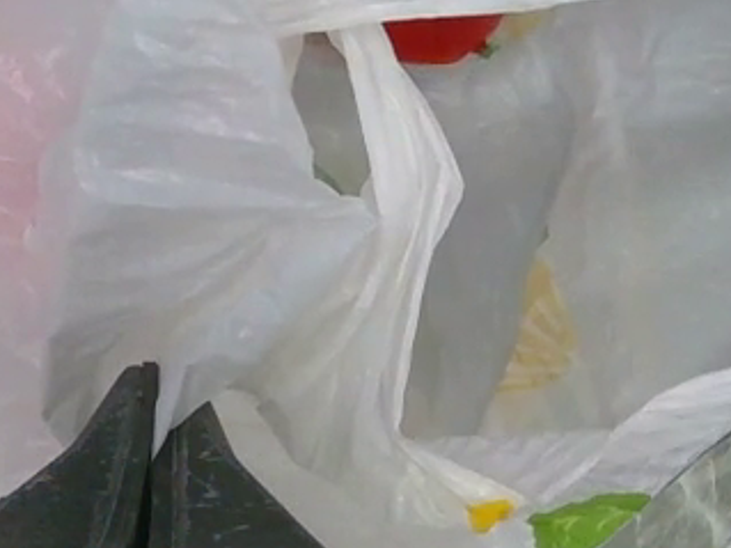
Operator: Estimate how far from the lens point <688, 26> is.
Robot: Approx. 12.0 inches
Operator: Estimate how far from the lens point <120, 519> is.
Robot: Approx. 3.4 inches
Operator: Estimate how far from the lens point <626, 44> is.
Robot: Approx. 12.3 inches
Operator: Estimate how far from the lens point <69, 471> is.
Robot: Approx. 3.8 inches
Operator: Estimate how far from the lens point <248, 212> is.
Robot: Approx. 5.6 inches
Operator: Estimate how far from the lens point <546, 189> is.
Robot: Approx. 12.9 inches
